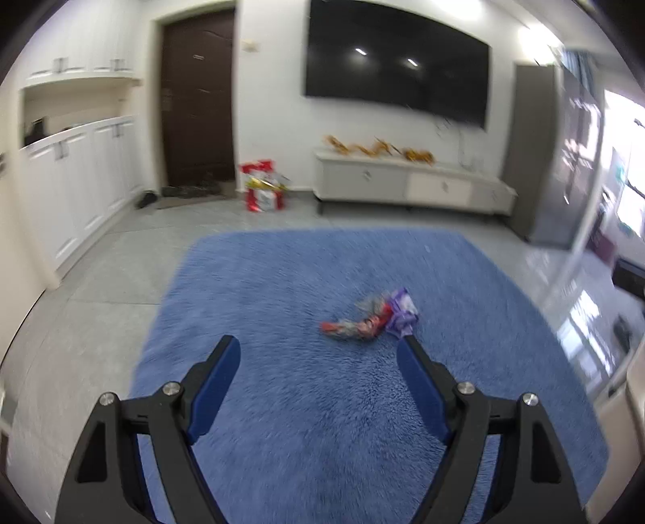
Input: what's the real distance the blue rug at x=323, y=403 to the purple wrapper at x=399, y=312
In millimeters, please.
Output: 138 millimeters
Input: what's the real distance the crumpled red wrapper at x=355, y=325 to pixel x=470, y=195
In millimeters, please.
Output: 1965 millimeters
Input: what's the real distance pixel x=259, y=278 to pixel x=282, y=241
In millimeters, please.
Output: 107 millimeters
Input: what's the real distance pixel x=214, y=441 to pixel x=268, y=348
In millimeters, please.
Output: 116 millimeters
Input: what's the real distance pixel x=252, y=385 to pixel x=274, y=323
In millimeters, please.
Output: 83 millimeters
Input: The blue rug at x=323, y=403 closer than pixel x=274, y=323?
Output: Yes
